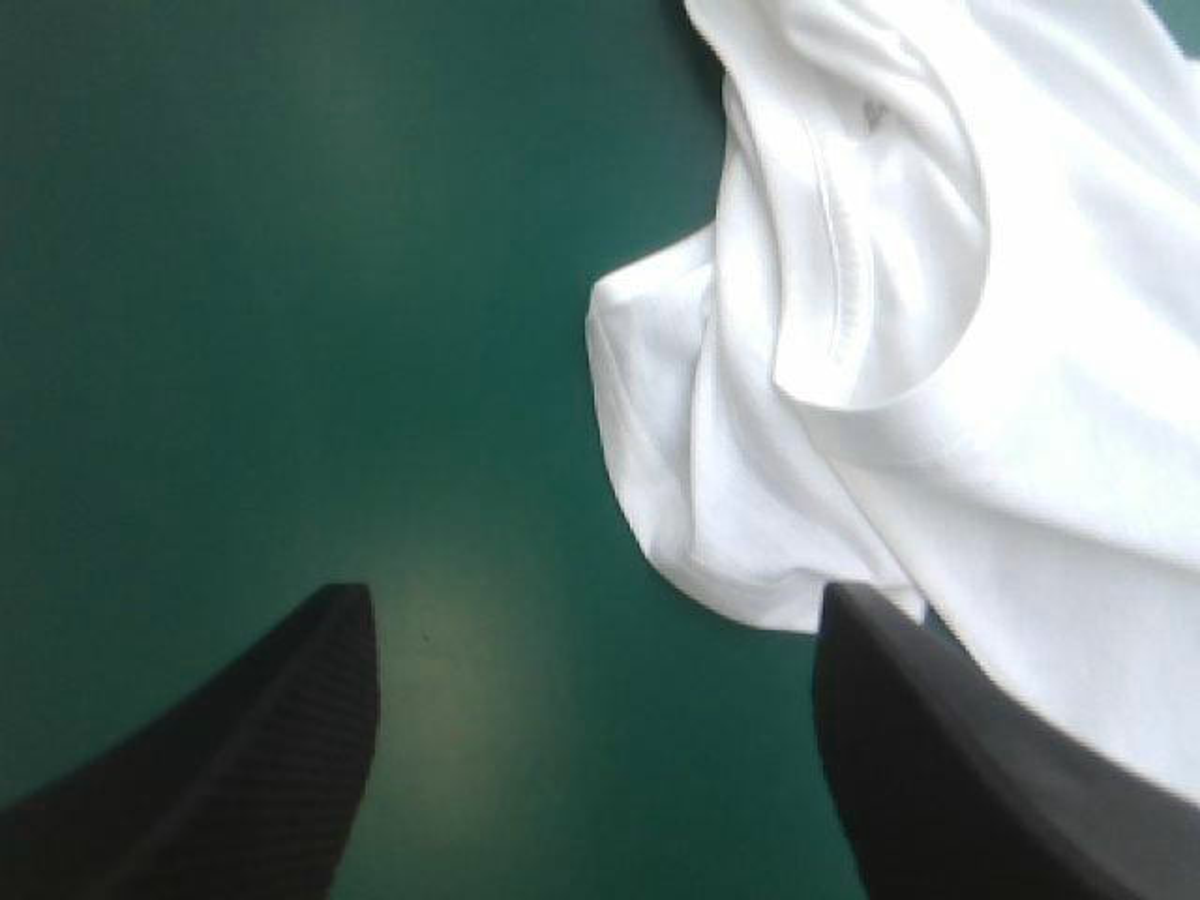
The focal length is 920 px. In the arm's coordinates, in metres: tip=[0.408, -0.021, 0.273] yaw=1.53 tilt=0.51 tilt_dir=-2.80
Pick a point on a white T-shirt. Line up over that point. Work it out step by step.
White T-shirt: at (910, 375)
Going straight down, the gripper lands at: (714, 556)
Offset right in the picture ≈ 0.064 m
Offset up in the picture ≈ 0.056 m
Picture right, in the arm's axes = (cos(yaw), sin(yaw)) = (cos(1.53), sin(1.53)) = (0.041, 0.999)
Picture up, in the arm's axes = (-sin(yaw), cos(yaw)) = (-0.999, 0.041)
Move = offset right · picture right + offset up · picture up = 0.064 · (0.041, 0.999) + 0.056 · (-0.999, 0.041) = (-0.053, 0.066) m
Goal = tip + move = (0.408, -0.021) + (-0.053, 0.066) = (0.355, 0.045) m
Distance to move = √((-0.053)² + 0.066²) = 0.085 m
Lined up before moving (within 0.02 m)? 0.085 ≥ 0.02, so no
